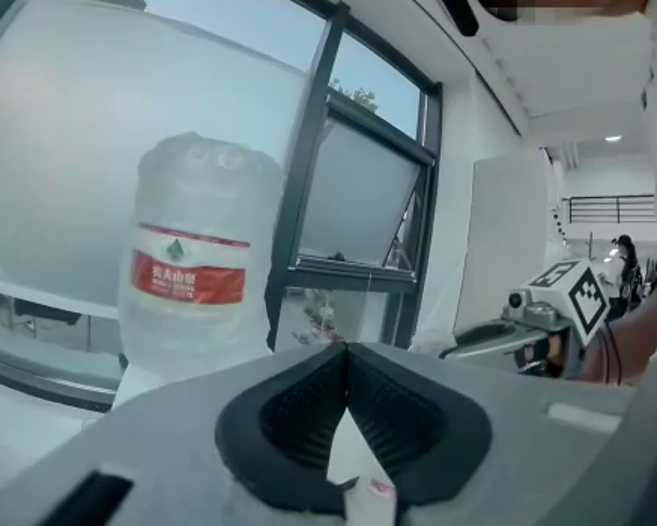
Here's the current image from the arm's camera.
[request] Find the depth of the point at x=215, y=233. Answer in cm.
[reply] Approximately 31.5 cm.
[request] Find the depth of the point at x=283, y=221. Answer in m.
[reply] Approximately 0.880 m.
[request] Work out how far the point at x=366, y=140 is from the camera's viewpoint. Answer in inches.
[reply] I'd estimate 44.6 in.
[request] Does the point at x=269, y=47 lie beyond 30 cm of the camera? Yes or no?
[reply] yes
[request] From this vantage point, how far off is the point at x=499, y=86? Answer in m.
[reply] About 1.263 m from the camera.
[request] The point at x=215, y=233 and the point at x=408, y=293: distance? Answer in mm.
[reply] ~1338 mm
